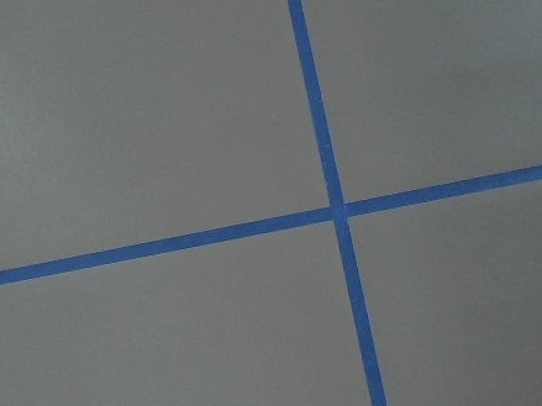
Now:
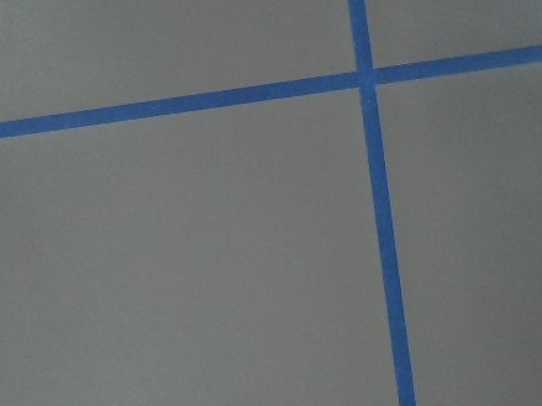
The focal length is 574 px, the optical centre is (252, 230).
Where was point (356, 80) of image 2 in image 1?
[330, 214]
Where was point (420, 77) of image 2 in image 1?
[385, 208]
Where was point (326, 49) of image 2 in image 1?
[302, 189]
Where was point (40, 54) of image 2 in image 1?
[57, 206]
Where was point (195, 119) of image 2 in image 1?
[193, 254]
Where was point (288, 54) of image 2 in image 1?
[270, 195]
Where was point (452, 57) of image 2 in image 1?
[411, 190]
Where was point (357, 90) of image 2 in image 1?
[331, 222]
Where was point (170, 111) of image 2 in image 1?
[171, 249]
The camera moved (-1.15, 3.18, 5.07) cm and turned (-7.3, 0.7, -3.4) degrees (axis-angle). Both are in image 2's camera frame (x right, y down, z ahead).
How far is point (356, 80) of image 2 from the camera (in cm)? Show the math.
Match in image 1: (330, 214)
Lens distortion: small
Without the rotation = (330, 214) rotated by (7.3, -0.7, 3.4) degrees = (327, 145)
Shift in y = 145 − 80 = 65 px
Pixels from centre = 145 − 230 = -85 px
Depth = (focal length × move down − pixels from centre × move ahead) ÷ shift = (574 × 3.18 − (-85) × 5.07) ÷ 65 = (1825.32 − (-430.95)) ÷ 65 = 2256.27 ÷ 65 = 34.7 cm
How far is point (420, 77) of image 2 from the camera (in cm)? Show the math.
Match in image 1: (385, 208)
Lens distortion: small
Without the rotation = (385, 208) rotated by (7.3, -0.7, 3.4) degrees = (382, 142)
Shift in y = 142 − 77 = 65 px
Pixels from centre = 142 − 230 = -88 px
Depth = (focal length × move down − pixels from centre × move ahead) ÷ shift = (574 × 3.18 − (-88) × 5.07) ÷ 65 = (1825.32 − (-446.16)) ÷ 65 = 2271.48 ÷ 65 = 34.9 cm
